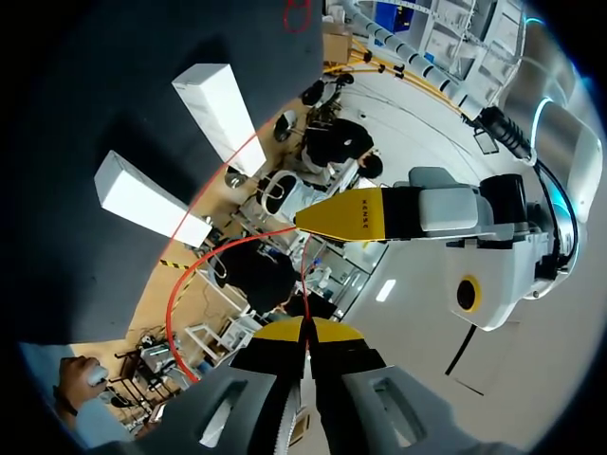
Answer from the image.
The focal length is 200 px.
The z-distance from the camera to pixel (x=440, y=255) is 290.4 centimetres.
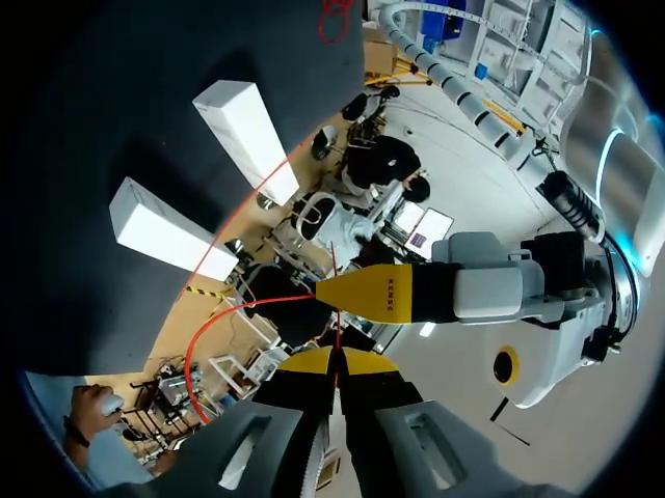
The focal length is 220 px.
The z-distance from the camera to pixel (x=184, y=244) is 28.6 centimetres.
